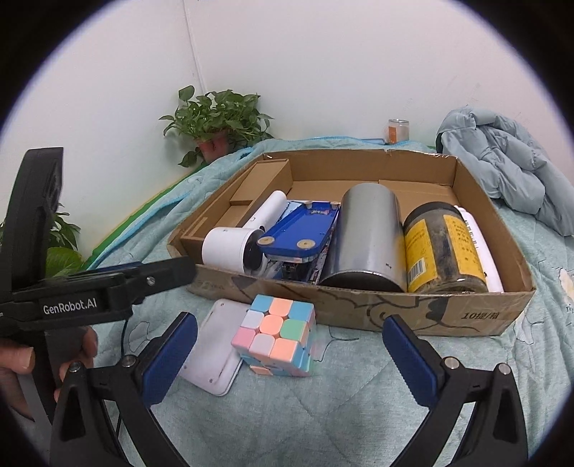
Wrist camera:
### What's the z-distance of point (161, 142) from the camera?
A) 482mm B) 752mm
B) 752mm

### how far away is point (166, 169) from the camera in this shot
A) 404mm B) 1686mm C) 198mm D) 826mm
D) 826mm

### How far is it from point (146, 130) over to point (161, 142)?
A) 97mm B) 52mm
A) 97mm

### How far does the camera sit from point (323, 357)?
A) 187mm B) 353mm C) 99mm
A) 187mm

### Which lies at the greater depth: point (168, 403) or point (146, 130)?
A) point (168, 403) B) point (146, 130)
B) point (146, 130)

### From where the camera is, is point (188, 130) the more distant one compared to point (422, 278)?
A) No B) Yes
B) Yes

